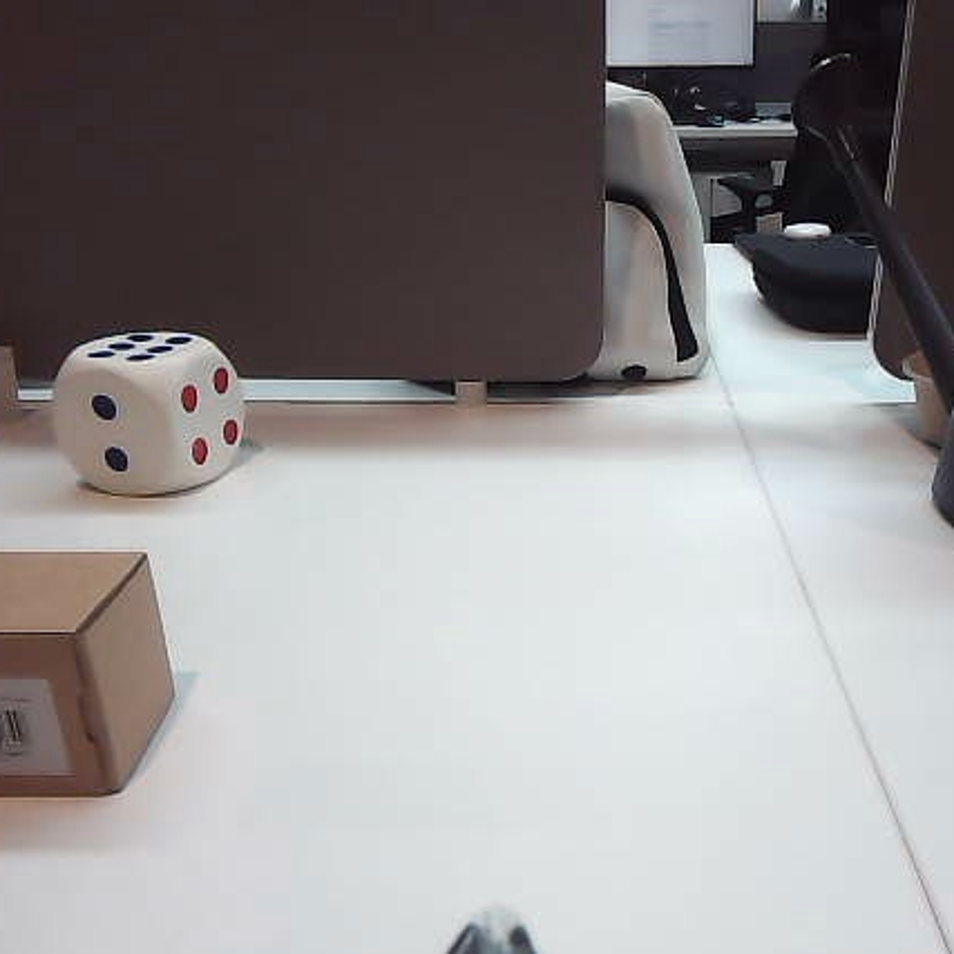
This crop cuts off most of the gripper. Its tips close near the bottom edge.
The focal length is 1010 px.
[request] With 50cm more along my pointing direction, would I still be short of the brown box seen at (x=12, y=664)?
A: No B: Yes
[reply] A
[request] Gripper needs to go left or right to reach the brown box?
A: right B: left
[reply] B
